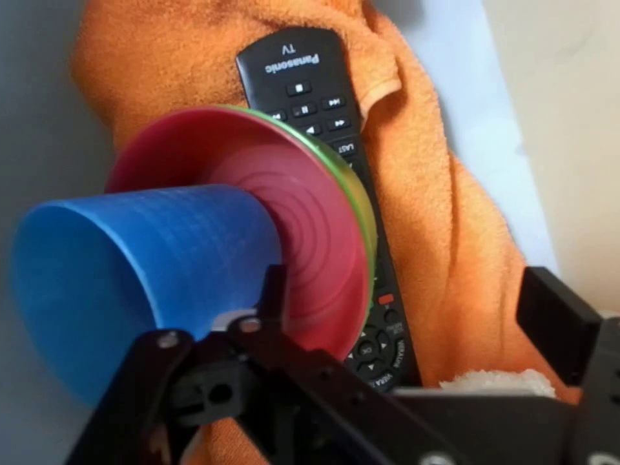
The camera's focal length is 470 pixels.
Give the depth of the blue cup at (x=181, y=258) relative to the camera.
Close to 14.4cm.
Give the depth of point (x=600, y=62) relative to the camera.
Close to 21.7cm.
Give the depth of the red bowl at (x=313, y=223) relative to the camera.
Close to 19.9cm.
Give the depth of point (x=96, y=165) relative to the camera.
Close to 25.2cm.
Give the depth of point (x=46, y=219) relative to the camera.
Close to 15.4cm.
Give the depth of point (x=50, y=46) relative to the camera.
Close to 24.0cm.
